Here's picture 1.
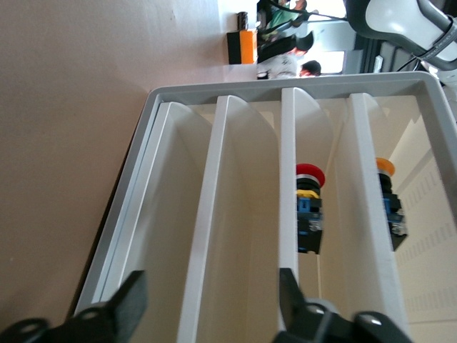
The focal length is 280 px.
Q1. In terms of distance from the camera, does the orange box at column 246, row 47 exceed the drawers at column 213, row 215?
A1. yes

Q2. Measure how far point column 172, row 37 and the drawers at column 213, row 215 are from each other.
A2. Roughly 26.3 centimeters.

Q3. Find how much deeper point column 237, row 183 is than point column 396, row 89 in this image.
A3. Around 7.3 centimeters, I think.

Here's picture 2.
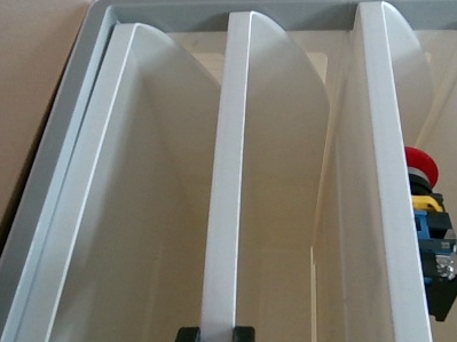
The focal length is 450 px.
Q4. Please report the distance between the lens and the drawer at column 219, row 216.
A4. Close to 17.3 centimeters.

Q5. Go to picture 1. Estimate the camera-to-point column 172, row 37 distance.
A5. Around 36.4 centimeters.

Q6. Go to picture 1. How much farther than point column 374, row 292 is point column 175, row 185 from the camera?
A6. Depth difference is 12.3 centimeters.

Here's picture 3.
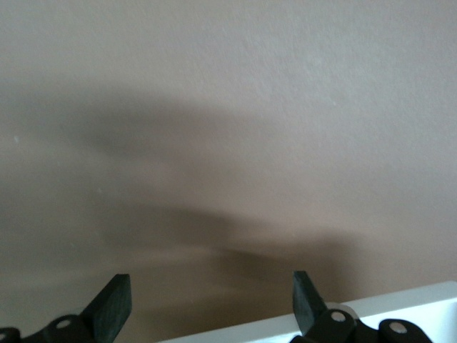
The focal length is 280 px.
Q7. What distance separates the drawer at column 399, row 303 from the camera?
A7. Depth: 14.2 centimeters.

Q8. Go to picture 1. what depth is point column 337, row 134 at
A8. It's about 31.4 centimeters away.

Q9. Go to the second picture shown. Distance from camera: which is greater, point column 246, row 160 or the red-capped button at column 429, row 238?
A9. It would be point column 246, row 160.

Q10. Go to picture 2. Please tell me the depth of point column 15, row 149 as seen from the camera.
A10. Around 18.7 centimeters.

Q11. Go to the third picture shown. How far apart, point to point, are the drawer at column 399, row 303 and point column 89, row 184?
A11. About 20.7 centimeters.

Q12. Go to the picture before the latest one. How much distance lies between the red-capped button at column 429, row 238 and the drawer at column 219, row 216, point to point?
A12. They're about 8.4 centimeters apart.

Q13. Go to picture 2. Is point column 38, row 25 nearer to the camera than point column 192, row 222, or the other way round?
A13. Point column 38, row 25 is closest.

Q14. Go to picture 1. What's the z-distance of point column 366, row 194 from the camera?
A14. Point column 366, row 194 sits about 21.4 centimeters away.

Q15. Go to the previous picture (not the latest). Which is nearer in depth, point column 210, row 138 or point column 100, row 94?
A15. The closer one is point column 100, row 94.

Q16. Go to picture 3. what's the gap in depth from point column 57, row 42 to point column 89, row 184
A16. Point column 89, row 184 is farther by 2.7 centimeters.

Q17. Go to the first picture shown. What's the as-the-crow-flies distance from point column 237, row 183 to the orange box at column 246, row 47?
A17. ~47.3 centimeters

